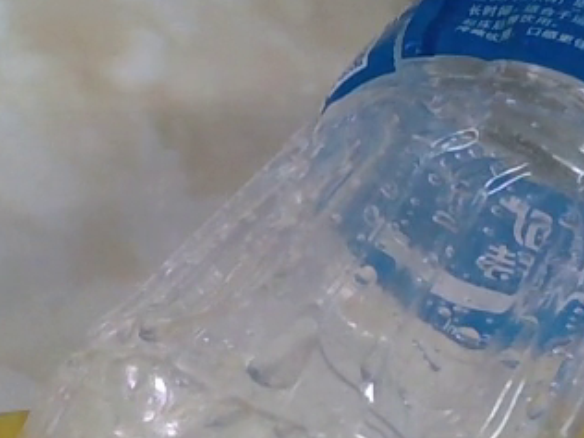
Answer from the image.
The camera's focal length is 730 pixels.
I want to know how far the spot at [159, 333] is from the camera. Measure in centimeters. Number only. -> 7.5
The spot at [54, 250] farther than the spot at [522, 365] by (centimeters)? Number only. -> 12.2
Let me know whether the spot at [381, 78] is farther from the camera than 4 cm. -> yes
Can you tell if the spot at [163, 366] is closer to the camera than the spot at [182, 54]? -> yes
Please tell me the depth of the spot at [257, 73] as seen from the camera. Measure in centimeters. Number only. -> 26.5
